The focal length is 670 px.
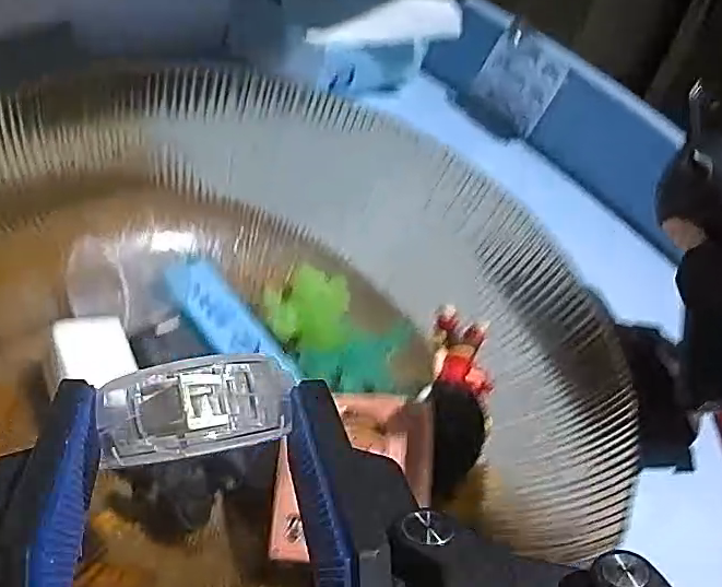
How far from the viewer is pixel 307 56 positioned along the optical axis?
417 millimetres

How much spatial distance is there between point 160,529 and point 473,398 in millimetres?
122

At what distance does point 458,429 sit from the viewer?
0.794 feet

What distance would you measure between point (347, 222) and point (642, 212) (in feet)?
0.930

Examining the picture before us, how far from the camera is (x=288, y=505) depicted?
20.3 cm

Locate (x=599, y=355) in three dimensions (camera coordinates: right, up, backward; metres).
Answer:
(0.095, -0.025, -0.254)

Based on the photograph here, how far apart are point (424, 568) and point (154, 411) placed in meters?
0.072

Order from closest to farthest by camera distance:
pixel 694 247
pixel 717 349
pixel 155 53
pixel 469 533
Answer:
pixel 469 533, pixel 694 247, pixel 717 349, pixel 155 53

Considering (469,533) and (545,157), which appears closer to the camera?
(469,533)

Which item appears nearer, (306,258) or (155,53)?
(306,258)

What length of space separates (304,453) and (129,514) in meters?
0.127

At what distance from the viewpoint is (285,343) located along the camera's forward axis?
0.270m

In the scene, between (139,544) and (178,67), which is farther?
(178,67)

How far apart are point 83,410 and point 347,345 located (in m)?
0.186

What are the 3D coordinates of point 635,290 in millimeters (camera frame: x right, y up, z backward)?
(194, -2, -444)

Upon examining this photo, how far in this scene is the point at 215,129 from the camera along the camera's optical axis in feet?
0.991

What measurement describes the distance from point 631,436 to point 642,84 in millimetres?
1673

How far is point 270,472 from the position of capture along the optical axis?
8.71 inches

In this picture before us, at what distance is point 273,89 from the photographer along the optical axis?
0.300 m

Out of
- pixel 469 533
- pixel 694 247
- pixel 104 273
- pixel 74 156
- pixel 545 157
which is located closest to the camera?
pixel 469 533

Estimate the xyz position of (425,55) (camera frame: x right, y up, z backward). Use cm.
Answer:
(6.2, 20.2, -55.6)

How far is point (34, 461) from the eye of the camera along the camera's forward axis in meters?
0.088

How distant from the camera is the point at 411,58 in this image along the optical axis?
0.499 m
